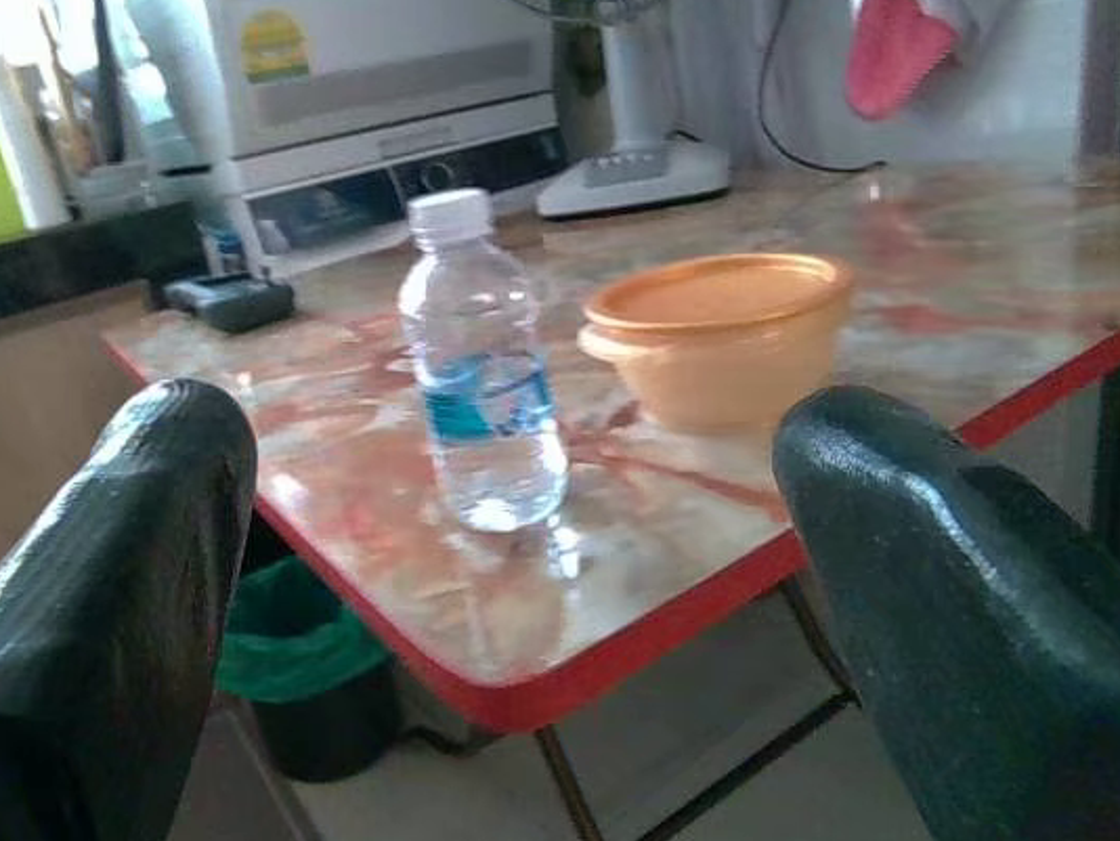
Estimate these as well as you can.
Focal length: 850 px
(1) Find the true width of the white-capped bottle.
[1] 5.1 cm [2] 1.3 cm [3] 2.6 cm [4] 0.7 cm
Solution: 1
(2) Guess how far the white lid is from the lens.
[1] 64.5 cm [2] 33.6 cm
Solution: 2
(3) Measure the white-capped bottle for me, longest side.
[1] 8.1 cm [2] 24.4 cm [3] 42.4 cm [4] 14.0 cm
Solution: 4
